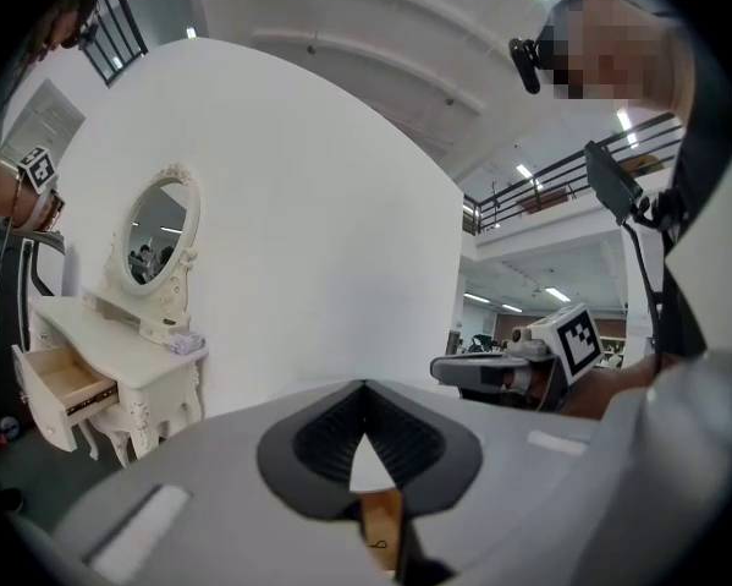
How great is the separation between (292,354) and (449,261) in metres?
1.000

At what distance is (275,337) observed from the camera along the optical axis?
768 millimetres

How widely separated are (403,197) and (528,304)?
22.327 feet

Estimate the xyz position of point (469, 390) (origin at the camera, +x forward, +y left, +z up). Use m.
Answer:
(0.172, -0.113, -0.106)

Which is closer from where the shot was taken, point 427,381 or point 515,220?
point 427,381

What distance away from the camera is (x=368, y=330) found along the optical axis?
2.932ft

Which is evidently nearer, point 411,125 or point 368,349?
point 368,349

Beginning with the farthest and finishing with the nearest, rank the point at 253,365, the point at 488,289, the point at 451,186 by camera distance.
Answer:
the point at 488,289 > the point at 451,186 > the point at 253,365

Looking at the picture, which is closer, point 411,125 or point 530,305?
point 411,125

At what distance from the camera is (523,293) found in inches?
166.58

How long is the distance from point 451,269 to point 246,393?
129.0 cm

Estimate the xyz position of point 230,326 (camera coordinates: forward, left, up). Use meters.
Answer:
(0.710, 0.606, -0.148)

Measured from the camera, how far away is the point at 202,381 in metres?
0.647

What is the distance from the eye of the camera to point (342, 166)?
35.04 inches

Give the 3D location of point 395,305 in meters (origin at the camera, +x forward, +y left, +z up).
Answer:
(0.941, -0.151, -0.063)

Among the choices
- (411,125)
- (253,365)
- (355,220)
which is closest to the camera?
(253,365)

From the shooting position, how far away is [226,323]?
0.705m

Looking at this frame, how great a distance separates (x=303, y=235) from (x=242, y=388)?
0.777m

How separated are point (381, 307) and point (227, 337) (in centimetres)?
74.2

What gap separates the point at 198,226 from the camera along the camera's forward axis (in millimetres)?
674

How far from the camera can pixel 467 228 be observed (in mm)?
3213

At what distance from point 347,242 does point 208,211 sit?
2.351 ft

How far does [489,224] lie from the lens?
309.0cm
